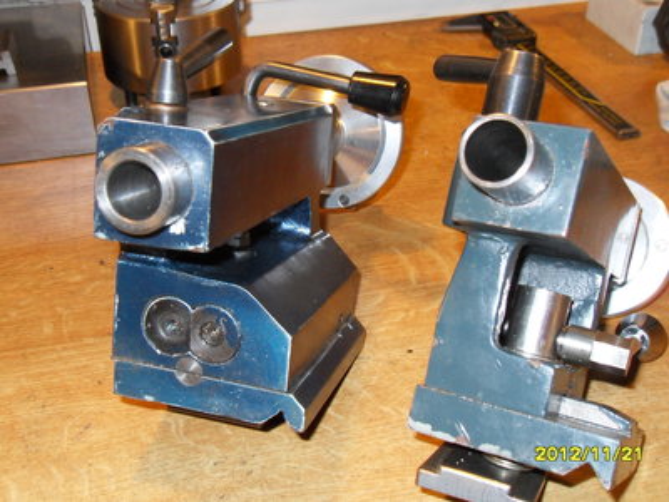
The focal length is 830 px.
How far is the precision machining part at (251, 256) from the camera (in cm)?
34.8
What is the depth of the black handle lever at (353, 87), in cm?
33.7
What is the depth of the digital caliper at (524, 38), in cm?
61.6
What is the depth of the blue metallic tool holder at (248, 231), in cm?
34.8
